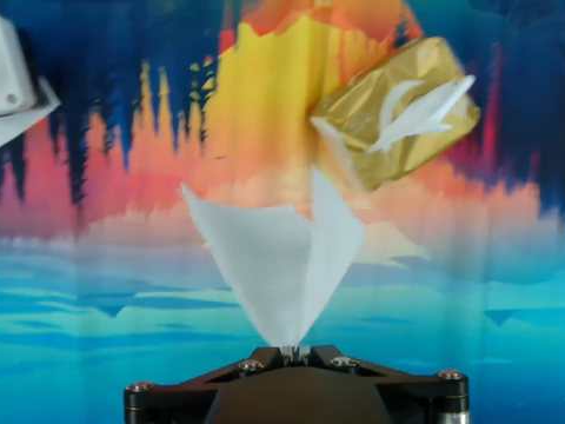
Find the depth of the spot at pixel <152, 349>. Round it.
21 inches.
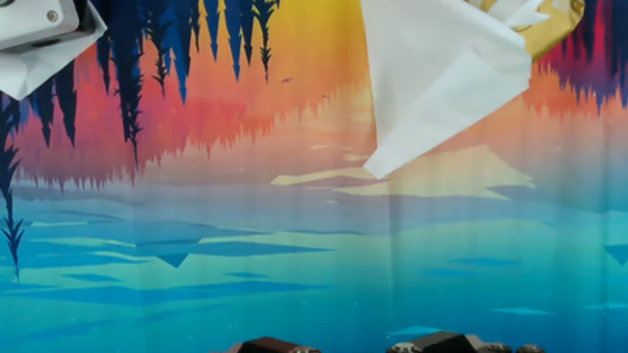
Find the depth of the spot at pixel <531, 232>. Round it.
20 inches.
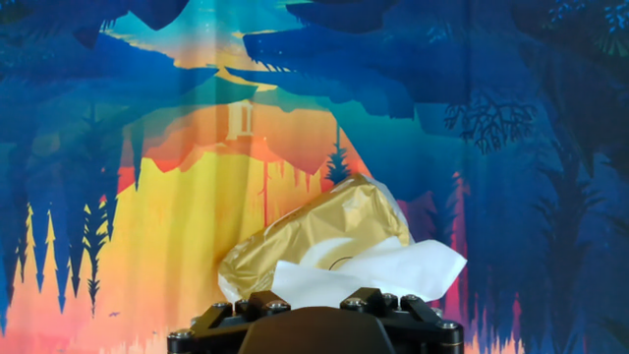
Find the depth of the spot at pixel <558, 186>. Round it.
14 inches.
